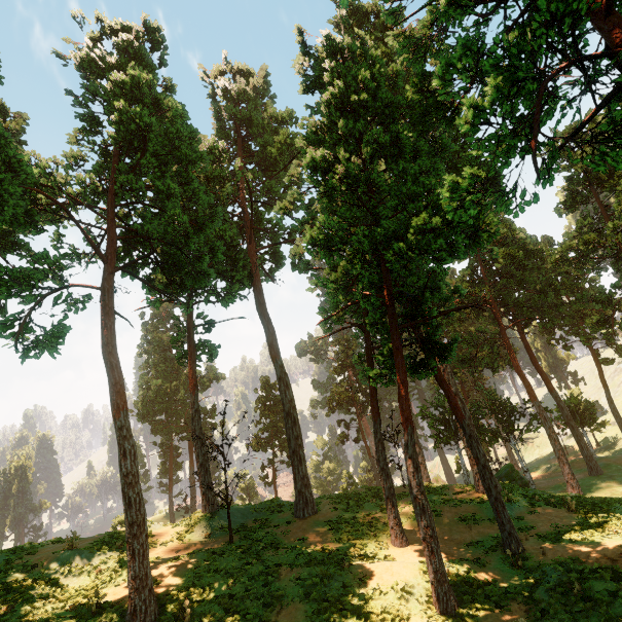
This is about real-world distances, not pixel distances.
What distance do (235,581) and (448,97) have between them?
19148mm

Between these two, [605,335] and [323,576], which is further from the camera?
[605,335]

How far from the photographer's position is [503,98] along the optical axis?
7115mm

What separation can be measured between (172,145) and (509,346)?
36.8 m

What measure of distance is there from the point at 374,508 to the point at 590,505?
1275cm

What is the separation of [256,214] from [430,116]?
20.6m

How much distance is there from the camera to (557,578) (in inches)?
446

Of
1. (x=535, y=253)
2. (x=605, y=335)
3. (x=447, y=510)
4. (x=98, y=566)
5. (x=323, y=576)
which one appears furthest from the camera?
(x=535, y=253)

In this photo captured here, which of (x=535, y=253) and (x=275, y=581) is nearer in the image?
(x=275, y=581)

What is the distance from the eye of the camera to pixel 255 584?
13.7m

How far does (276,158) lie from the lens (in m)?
27.7

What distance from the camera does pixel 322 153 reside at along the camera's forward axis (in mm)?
10918

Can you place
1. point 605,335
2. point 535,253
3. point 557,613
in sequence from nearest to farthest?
point 557,613 → point 605,335 → point 535,253

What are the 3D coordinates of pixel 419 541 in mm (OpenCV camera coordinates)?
(5679, 11974, 17098)

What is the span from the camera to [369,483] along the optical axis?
62.9 m

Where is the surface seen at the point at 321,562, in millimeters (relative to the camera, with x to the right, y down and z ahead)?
(460, 11206, 14692)

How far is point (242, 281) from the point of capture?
2477 centimetres

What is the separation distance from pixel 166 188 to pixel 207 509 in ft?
63.4

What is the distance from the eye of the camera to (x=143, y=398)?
56516 millimetres

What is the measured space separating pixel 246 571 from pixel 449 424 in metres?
32.8

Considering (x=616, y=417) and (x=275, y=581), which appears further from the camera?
(x=616, y=417)

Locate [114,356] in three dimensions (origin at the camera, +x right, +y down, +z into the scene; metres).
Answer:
(-8.46, 1.93, 14.30)

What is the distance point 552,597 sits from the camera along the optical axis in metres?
10.7
